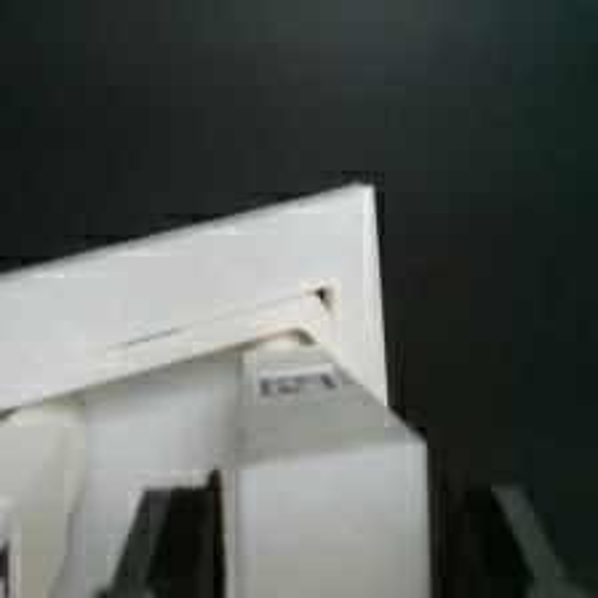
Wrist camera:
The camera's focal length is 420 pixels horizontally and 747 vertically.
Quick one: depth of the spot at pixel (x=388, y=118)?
Approximately 19.8 centimetres

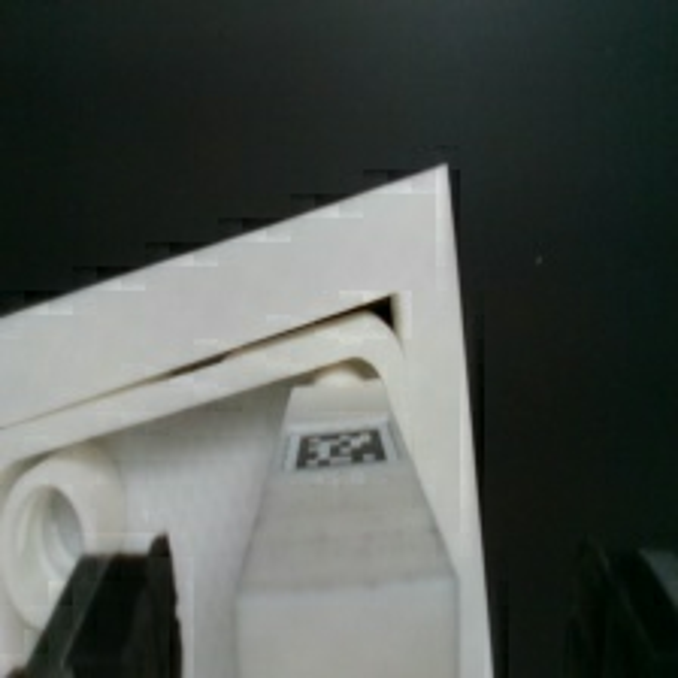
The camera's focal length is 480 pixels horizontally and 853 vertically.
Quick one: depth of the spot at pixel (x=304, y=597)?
Approximately 6.5 centimetres

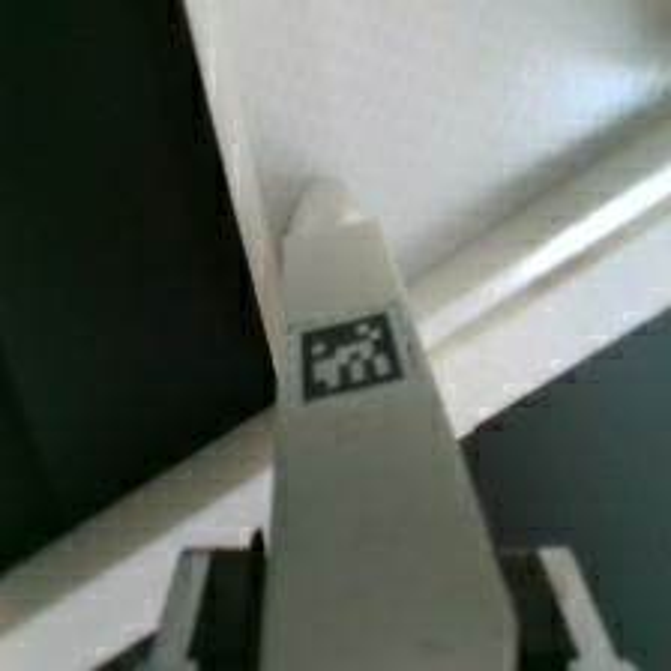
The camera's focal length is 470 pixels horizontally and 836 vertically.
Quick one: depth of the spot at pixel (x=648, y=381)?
Approximately 21.8 centimetres

